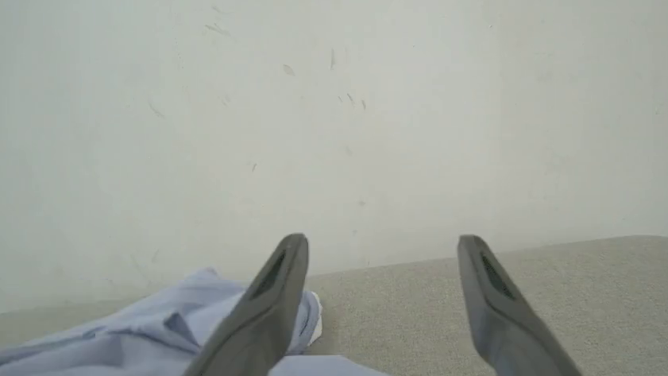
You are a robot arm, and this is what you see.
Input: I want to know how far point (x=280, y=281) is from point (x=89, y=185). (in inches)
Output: Best guess: 26.1 in.
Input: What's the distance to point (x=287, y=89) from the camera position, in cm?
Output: About 56.5 cm.
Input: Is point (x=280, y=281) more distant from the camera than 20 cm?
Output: nope
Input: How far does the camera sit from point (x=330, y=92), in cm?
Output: 56.1 cm or so.
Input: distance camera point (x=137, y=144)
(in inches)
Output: It's about 24.3 in away.
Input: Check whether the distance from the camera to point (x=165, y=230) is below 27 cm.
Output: nope
